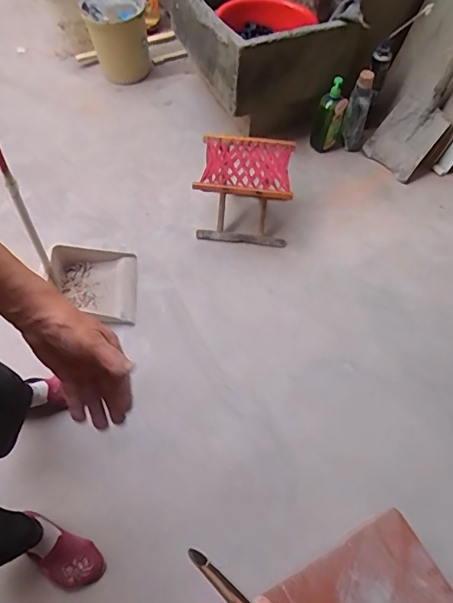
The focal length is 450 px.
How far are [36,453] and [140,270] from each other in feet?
1.933

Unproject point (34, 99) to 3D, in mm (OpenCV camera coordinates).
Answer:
(-707, -746, 1654)

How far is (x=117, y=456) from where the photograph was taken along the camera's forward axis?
110.2 centimetres

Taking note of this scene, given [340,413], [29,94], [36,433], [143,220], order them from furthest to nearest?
[29,94] → [143,220] → [340,413] → [36,433]

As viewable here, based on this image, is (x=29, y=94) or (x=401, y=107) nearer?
(x=401, y=107)

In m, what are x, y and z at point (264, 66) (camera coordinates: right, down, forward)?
(0.108, -0.670, 1.277)

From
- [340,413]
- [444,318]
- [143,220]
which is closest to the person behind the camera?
[340,413]

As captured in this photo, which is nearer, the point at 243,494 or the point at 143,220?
the point at 243,494

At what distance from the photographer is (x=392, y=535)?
906 mm

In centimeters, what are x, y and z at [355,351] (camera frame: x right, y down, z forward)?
(36.8, 14.4, 128.2)

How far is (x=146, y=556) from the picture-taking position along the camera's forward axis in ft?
3.314

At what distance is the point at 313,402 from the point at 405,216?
2.324 ft

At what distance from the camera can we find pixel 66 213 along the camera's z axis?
1478 millimetres

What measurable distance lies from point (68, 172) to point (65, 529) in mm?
1122

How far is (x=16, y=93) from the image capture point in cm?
164.5

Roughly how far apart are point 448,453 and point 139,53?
64.48 inches

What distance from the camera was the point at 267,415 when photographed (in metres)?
1.184

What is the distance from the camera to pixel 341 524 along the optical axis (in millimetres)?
1035

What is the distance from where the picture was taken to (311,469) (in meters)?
1.112

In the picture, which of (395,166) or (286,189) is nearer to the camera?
(286,189)

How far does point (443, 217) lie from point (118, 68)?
4.124 feet

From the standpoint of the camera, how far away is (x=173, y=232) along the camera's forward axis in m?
1.462

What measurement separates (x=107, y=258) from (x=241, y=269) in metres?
0.418
